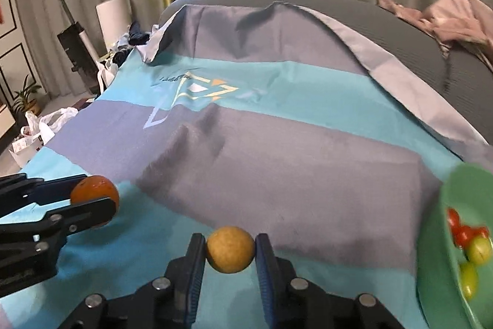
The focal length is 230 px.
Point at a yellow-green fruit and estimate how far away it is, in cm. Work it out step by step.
Location: (230, 246)
Opposite edges: (230, 226), (230, 273)
Span in pixels = 273 - 226 = 47 px
Actual span: about 2.4 cm
Distance from the camera = focal length * actual span / span in pixels = 230 * 2.4 / 47 = 11.7 cm
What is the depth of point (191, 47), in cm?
51.2
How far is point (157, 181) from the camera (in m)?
0.244
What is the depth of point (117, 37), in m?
0.851
